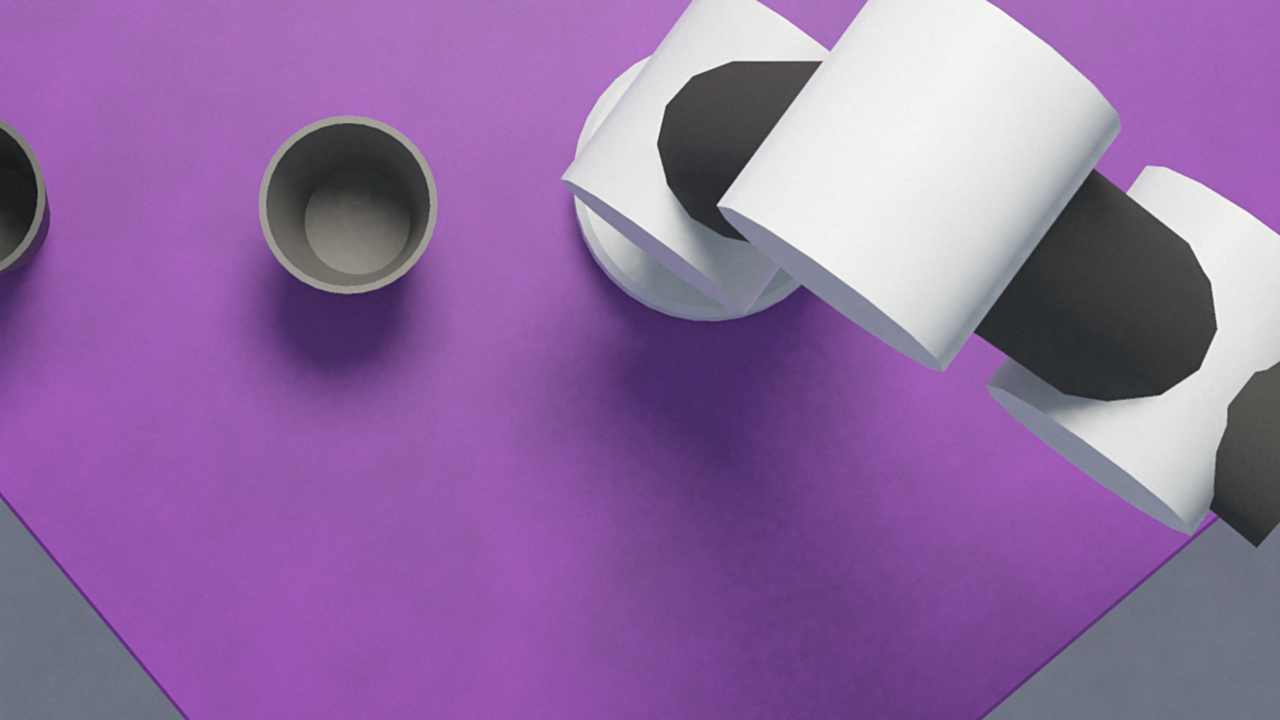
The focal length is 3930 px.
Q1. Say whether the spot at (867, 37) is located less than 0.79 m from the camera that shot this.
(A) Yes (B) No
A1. B

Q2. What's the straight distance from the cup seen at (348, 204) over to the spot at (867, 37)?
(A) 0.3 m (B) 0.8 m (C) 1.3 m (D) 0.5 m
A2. D

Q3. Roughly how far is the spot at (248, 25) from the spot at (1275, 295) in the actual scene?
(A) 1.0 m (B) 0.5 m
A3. B

